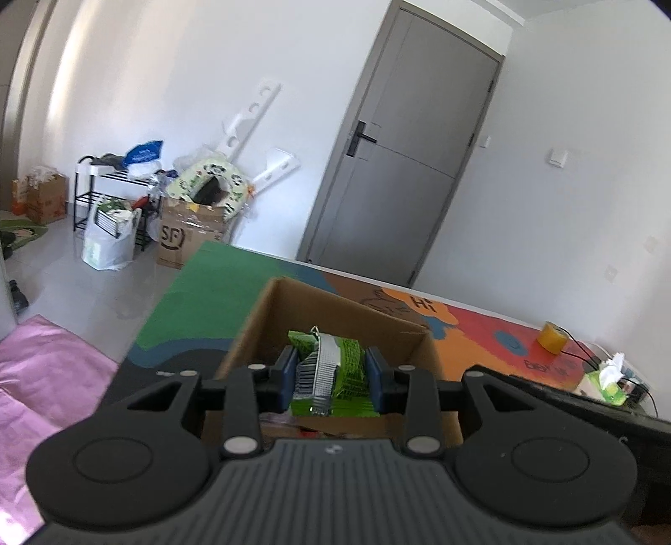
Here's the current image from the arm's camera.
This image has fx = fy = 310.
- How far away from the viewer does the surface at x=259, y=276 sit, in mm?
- Looks like 476 mm.
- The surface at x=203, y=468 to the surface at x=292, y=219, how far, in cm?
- Around 194.7 cm.
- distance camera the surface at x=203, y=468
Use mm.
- 49 mm from the camera.
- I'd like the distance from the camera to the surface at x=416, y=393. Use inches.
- Its depth is about 3.4 in.
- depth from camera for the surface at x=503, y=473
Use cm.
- It's about 4.6 cm away.
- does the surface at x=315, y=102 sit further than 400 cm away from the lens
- No
